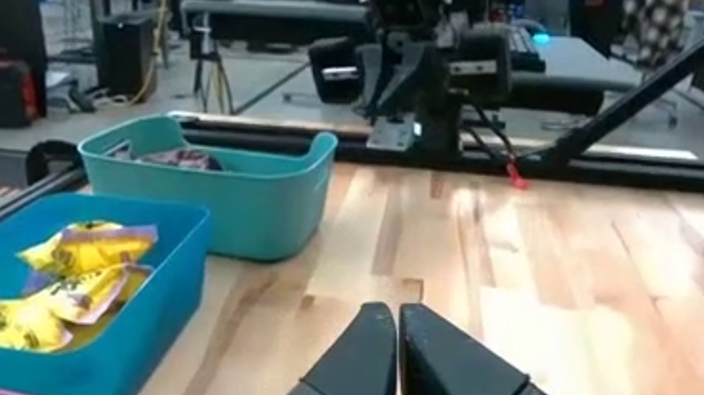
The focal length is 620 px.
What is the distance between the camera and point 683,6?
364.2cm

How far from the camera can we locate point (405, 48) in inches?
22.09

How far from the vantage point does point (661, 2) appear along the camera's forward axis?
370.1 centimetres

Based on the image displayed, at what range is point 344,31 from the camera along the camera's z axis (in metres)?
1.07

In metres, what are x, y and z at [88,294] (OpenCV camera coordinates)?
(-0.148, 0.055, 0.343)

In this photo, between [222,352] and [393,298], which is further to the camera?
[393,298]

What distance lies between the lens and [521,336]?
0.42 m

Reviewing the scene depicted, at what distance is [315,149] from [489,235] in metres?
0.18

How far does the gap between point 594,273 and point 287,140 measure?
1.329 ft

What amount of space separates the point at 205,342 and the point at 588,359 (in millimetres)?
248

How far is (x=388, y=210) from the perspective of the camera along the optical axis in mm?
617

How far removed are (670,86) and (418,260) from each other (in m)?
0.37

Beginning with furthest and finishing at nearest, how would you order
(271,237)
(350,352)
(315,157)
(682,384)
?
1. (315,157)
2. (271,237)
3. (682,384)
4. (350,352)

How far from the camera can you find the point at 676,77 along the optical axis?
0.68 meters

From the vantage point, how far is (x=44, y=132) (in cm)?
377.2

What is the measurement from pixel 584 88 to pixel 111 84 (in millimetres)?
4071

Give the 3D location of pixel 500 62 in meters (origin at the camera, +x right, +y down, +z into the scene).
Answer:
(0.126, -0.115, 0.533)

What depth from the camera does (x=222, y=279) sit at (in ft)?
1.55

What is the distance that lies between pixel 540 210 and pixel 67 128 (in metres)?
3.77

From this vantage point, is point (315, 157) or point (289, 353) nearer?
point (289, 353)

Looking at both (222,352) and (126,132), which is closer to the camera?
(222,352)

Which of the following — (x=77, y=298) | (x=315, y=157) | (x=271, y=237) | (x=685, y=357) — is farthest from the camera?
(x=315, y=157)

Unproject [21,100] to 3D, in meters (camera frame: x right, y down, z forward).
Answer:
(-2.035, -0.598, 3.780)
